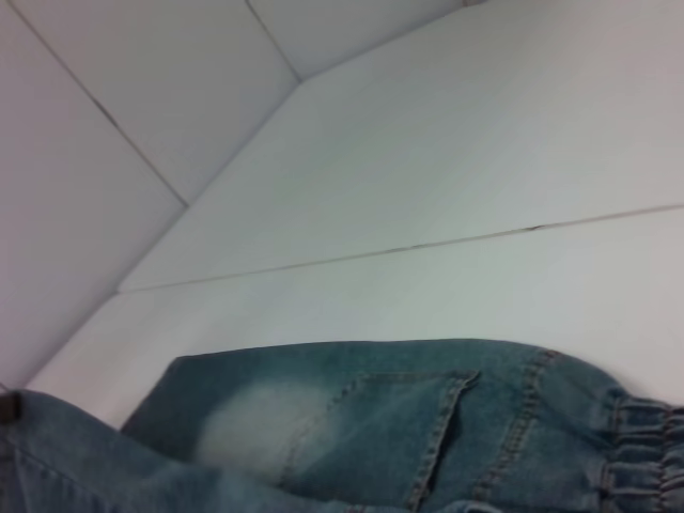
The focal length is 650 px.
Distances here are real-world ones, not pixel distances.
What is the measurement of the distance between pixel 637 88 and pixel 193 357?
1.584 feet

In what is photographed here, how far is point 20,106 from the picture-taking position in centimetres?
92.2

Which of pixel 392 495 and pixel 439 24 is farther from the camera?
pixel 439 24

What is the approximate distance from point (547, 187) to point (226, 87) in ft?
2.574

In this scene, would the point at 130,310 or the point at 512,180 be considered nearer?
the point at 512,180

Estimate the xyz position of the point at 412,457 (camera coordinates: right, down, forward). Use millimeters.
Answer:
(38, 119, 387)

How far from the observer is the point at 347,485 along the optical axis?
15.80 inches

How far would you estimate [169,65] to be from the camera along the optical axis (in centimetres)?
109.0

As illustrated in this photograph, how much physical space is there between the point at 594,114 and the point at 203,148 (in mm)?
730

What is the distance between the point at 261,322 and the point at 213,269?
0.204 metres

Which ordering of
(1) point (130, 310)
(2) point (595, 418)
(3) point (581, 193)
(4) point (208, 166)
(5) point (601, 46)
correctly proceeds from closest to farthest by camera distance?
(2) point (595, 418), (3) point (581, 193), (5) point (601, 46), (1) point (130, 310), (4) point (208, 166)

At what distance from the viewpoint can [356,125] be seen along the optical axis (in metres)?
0.919

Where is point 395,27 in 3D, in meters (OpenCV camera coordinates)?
(0.082, -0.397, 1.116)

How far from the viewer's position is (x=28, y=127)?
92.8 centimetres

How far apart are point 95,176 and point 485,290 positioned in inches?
28.53

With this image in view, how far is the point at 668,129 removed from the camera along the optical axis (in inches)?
19.53

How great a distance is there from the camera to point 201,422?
56.1 cm

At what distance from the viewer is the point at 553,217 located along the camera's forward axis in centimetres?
49.6

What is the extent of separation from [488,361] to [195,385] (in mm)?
315

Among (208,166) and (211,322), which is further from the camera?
(208,166)

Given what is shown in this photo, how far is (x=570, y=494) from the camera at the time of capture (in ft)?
1.032

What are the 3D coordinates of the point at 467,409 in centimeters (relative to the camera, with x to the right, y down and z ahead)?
(7.1, 9.1, 39.0)

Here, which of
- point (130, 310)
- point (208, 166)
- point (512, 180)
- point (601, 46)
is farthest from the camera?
point (208, 166)
